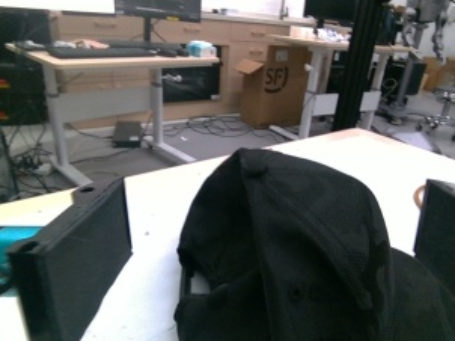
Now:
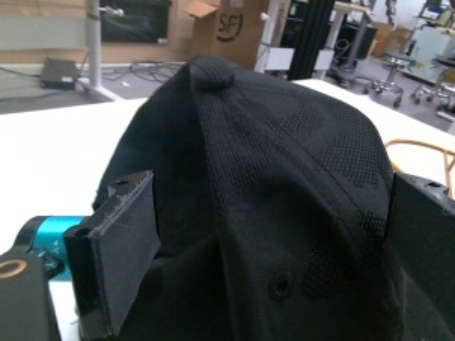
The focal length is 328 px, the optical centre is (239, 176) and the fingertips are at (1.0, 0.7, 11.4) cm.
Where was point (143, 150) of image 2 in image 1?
[209, 208]
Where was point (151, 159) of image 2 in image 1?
[215, 215]
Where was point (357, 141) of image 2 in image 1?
[349, 202]
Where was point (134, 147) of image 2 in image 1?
[203, 206]
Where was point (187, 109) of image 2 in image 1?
[239, 184]
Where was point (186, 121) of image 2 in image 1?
[239, 189]
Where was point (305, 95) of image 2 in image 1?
[314, 173]
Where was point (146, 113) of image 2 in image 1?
[211, 183]
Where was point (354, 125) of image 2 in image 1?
[348, 192]
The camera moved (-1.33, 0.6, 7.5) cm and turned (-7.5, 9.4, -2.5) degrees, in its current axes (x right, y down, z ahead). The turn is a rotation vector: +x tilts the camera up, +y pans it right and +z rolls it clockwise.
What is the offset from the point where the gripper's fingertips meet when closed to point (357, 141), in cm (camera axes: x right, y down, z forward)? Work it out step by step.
Match in image 1: (349, 202)
Lens distortion: small
Corrected for the turn = (349, 202) rotated by (7.5, -9.4, 2.5) degrees = (291, 162)
Disparity in x = 291 - 357 = -66 px
Pixels from centre = 291 - 239 = 52 px
Depth = (focal length · move right - pixels from centre · move ahead) / disparity = (328 · (-1.33) - 52 · 7.5) / (-66) = (-436.24 - 390) / (-66) = -826.24 / (-66) = 12.5 cm
Right of the camera = (x - centre x) · depth / focal length = (357 - 239) · 12.5 / 328 = 4.5 cm
Down from the camera = (y - centre y) · depth / focal length = (141 - 176) · 12.5 / 328 = -1.3 cm
Offset = (right, down, depth) - fingertips = (4.5, -1.3, 12.5) - (1.0, 0.7, 11.4) = (3.5, -2.0, 1.1) cm
Between the fingers? no
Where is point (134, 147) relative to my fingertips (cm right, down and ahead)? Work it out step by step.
Match in image 1: (203, 206)
Lens distortion: small
Corrected for the turn = (203, 206) rotated by (7.5, -9.4, 2.5) degrees = (147, 160)
Disparity in x = 147 - 134 = 13 px
Pixels from centre = 147 - 239 = -92 px
Depth = (focal length · move right - pixels from centre · move ahead) / disparity = (328 · (-1.33) - (-92) · 7.5) / 13 = (-436.24 - (-690)) / 13 = 253.76 / 13 = 19.5 cm
Right of the camera = (x - centre x) · depth / focal length = (134 - 239) · 19.5 / 328 = -6.2 cm
Down from the camera = (y - centre y) · depth / focal length = (147 - 176) · 19.5 / 328 = -1.7 cm
Offset = (right, down, depth) - fingertips = (-6.2, -1.7, 19.5) - (1.0, 0.7, 11.4) = (-7.2, -2.4, 8.1) cm
Between the fingers? no
